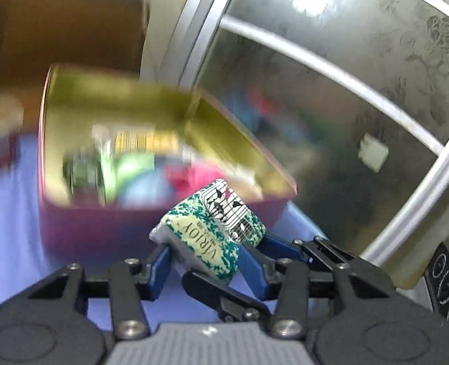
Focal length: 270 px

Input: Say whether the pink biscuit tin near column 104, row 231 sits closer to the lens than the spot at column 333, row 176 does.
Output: yes
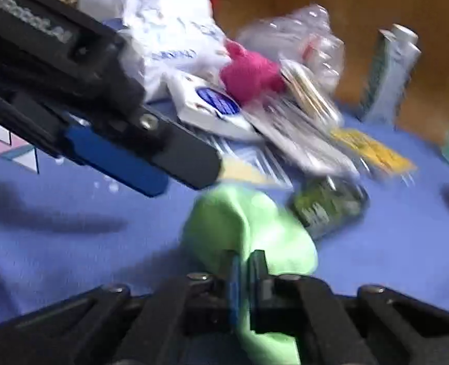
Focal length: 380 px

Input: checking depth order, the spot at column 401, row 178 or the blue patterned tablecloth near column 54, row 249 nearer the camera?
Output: the blue patterned tablecloth near column 54, row 249
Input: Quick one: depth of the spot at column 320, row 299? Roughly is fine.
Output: 85 mm
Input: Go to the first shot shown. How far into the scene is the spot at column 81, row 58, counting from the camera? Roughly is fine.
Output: 419 mm
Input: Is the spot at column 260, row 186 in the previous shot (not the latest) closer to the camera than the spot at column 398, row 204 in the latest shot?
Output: no
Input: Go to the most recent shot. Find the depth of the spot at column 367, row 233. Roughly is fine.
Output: 245 mm
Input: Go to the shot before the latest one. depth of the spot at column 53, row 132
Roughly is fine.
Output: 309 mm
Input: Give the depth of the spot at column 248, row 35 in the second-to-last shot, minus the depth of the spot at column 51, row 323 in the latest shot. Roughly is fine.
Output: 485 mm
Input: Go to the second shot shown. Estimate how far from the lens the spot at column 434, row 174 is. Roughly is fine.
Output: 348 mm
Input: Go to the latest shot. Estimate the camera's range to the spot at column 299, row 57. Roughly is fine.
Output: 505 mm
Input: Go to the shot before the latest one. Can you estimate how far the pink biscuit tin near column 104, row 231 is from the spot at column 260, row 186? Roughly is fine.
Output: 257 mm
